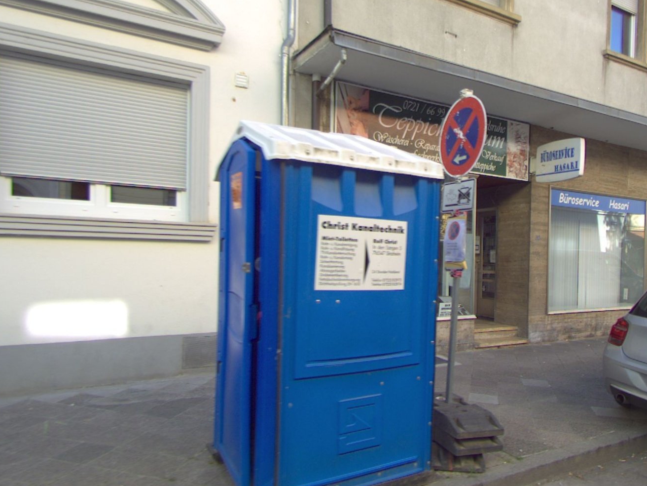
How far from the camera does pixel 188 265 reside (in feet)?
18.2

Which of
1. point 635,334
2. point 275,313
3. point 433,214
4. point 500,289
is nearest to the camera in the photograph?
point 275,313

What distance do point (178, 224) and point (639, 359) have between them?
15.3ft

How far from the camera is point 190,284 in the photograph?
218 inches

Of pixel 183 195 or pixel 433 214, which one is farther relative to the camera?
pixel 183 195

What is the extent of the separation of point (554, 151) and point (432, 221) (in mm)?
5291

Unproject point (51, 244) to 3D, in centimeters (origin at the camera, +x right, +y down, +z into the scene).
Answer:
(-264, 2, 496)

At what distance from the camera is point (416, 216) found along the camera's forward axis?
3.02 m

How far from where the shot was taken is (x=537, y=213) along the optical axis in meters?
7.95

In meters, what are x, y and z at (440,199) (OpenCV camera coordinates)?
(0.94, -0.33, 3.84)

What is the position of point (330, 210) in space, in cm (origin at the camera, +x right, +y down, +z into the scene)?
(4, -17, 273)

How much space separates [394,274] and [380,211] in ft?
1.25

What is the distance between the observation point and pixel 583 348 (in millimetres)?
7043

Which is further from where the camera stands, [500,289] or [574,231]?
[574,231]

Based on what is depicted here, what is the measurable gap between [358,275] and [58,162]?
3.85m

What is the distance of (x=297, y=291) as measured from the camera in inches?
104

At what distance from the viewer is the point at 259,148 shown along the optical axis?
2574mm

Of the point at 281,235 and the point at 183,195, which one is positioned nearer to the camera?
the point at 281,235

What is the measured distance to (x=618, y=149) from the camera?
900 centimetres

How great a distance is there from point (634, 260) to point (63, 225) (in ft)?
32.4

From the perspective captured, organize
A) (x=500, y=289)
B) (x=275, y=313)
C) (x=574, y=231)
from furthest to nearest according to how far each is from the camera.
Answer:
1. (x=574, y=231)
2. (x=500, y=289)
3. (x=275, y=313)

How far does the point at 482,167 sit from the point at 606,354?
3.80 meters

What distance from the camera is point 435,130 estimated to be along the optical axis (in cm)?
377
